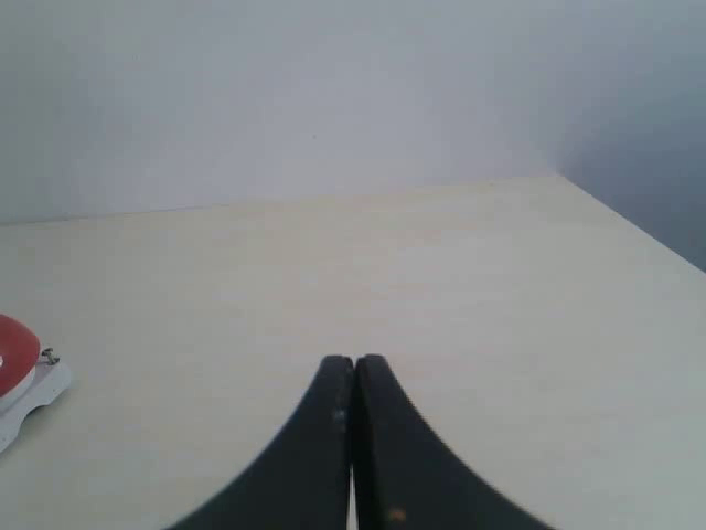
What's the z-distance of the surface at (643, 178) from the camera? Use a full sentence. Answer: The surface at (643, 178) has a depth from the camera of 782 mm.
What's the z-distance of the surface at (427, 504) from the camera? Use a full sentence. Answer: The surface at (427, 504) has a depth from the camera of 66 mm.
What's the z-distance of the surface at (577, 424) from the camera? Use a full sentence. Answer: The surface at (577, 424) has a depth from the camera of 363 mm.
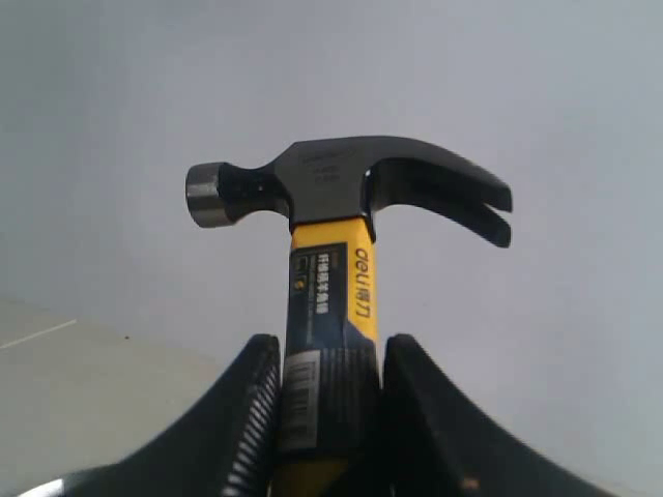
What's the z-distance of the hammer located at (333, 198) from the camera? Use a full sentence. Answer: The hammer located at (333, 198) has a depth from the camera of 126 mm.
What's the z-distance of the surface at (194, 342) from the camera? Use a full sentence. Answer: The surface at (194, 342) has a depth from the camera of 710 mm.
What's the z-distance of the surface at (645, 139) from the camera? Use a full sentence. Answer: The surface at (645, 139) has a depth from the camera of 423 mm.
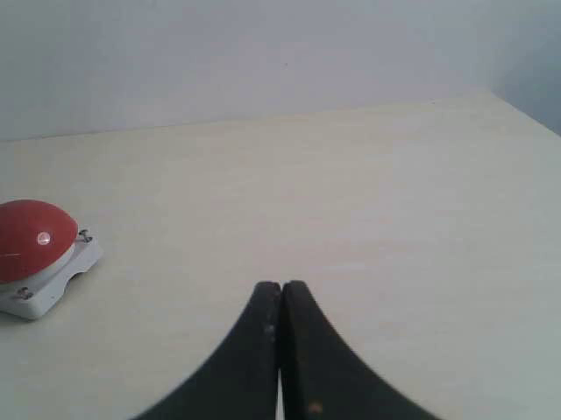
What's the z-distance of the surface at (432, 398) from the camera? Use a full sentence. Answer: The surface at (432, 398) has a depth from the camera of 282 mm.
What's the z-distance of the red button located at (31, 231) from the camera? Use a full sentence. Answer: The red button located at (31, 231) has a depth from the camera of 342 mm.
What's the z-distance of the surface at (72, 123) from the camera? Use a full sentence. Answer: The surface at (72, 123) has a depth from the camera of 661 mm.
